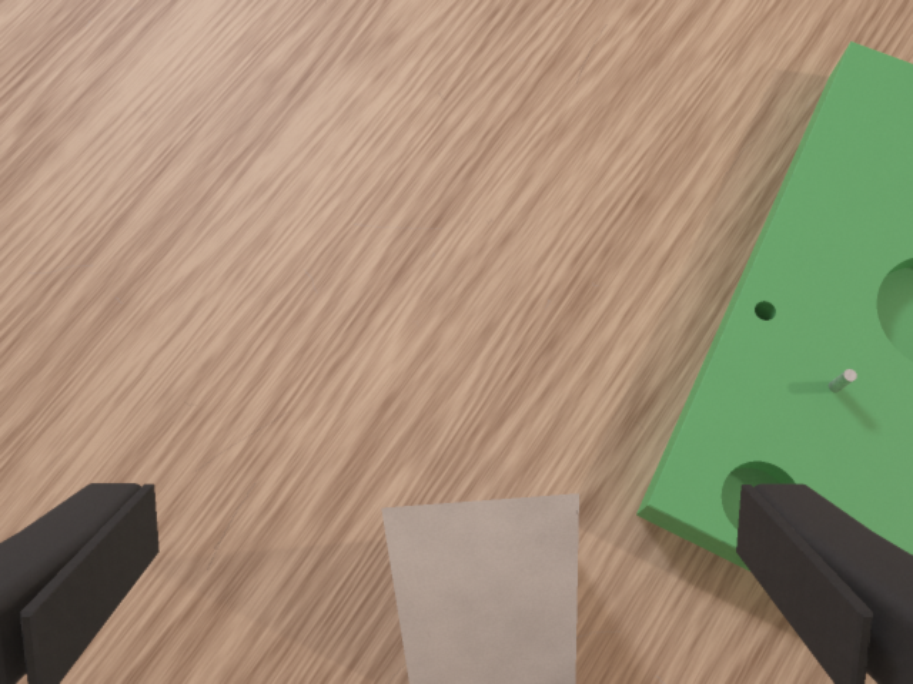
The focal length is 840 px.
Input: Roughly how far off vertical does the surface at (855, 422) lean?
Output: 90°
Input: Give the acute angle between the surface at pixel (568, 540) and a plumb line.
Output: 37°
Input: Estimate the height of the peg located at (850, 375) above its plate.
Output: 0.014 metres
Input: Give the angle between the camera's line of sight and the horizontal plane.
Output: 70°
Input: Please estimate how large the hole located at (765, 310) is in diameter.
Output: 0.008 metres
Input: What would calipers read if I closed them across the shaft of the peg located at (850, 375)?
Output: 0.004 metres
